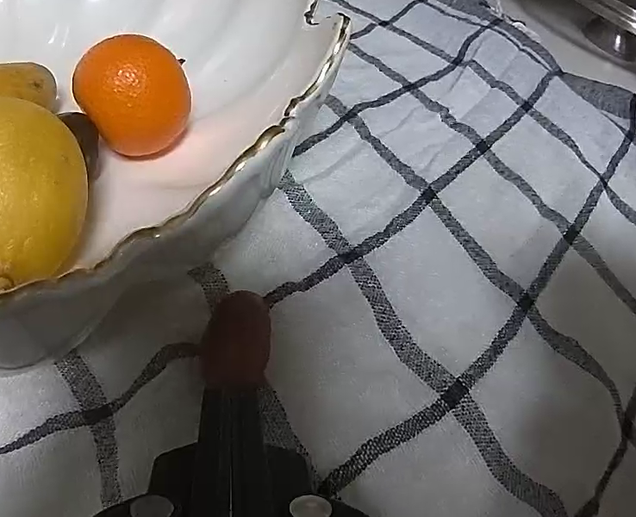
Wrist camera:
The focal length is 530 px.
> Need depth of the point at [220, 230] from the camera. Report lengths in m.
Approximately 0.121m.
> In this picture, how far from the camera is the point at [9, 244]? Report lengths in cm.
Approximately 11.8cm.
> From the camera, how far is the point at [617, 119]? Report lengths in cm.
Approximately 27.4cm.
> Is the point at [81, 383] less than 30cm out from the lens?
Yep.
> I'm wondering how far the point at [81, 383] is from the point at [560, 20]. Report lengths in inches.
Approximately 18.9in.
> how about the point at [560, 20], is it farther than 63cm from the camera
Nope.
